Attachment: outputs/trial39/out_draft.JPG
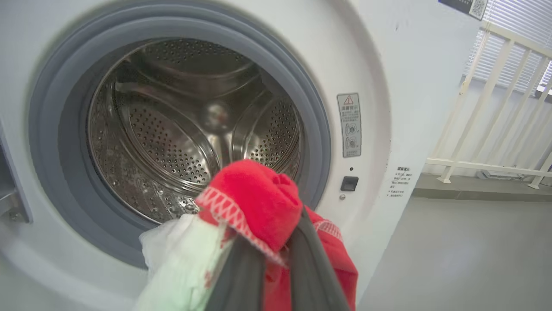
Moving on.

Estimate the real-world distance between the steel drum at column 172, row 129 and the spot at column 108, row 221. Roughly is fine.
31 cm.
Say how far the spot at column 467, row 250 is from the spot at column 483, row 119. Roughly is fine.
95 cm.
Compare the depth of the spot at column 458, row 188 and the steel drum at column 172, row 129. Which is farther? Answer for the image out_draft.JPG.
The spot at column 458, row 188.
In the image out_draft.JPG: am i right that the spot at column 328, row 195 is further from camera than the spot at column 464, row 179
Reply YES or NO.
NO.
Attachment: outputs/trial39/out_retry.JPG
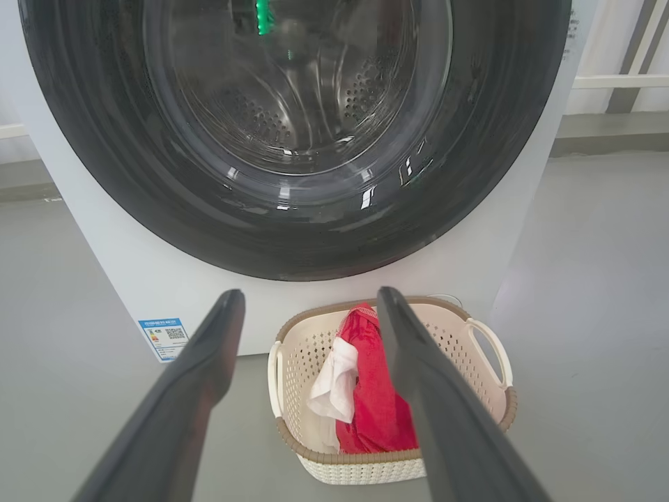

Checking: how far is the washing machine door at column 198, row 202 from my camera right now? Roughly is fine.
39 cm.
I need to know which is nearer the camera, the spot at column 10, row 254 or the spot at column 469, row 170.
The spot at column 469, row 170.
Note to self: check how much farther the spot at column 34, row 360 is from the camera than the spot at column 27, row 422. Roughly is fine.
10 cm.
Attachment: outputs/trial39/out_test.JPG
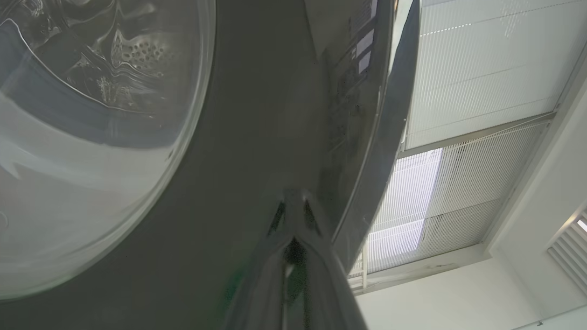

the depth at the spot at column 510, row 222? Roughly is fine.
233 cm.
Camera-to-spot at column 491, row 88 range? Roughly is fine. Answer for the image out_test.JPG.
152 cm.
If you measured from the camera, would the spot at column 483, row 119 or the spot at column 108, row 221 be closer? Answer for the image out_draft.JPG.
The spot at column 108, row 221.
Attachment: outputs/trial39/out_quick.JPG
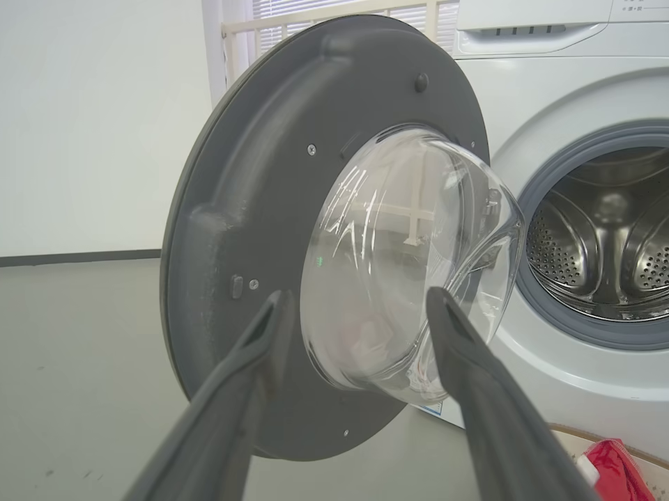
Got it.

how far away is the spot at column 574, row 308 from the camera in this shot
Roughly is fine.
53 cm.
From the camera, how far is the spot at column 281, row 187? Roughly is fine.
24 cm.
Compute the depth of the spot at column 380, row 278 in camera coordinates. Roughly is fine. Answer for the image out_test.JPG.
270 cm.
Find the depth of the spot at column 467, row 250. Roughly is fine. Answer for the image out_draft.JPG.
91 cm.
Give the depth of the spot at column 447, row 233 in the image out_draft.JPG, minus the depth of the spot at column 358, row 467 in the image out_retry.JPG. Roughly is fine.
64 cm.
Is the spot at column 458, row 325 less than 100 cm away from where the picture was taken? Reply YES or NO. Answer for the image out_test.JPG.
NO.
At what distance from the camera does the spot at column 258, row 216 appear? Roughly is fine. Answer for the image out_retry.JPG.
42 cm.
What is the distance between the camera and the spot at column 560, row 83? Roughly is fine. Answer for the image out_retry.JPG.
37 cm.
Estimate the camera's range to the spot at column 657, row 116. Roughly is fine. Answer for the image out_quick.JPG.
38 cm.
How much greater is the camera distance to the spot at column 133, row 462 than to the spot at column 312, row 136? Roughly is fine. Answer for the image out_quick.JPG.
42 cm.
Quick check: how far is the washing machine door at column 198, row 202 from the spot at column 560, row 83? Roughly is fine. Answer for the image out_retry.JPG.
42 cm.
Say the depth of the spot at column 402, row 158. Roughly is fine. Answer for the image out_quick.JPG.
29 cm.
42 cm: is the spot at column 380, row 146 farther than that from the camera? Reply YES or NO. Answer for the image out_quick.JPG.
NO.
